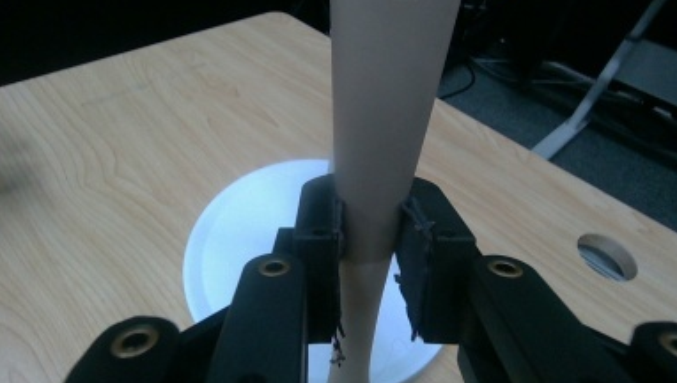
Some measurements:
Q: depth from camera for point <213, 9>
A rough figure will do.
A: 1469 millimetres.
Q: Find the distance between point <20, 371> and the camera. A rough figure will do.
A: 226 millimetres.
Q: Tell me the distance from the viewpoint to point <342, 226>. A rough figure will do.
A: 94 millimetres.
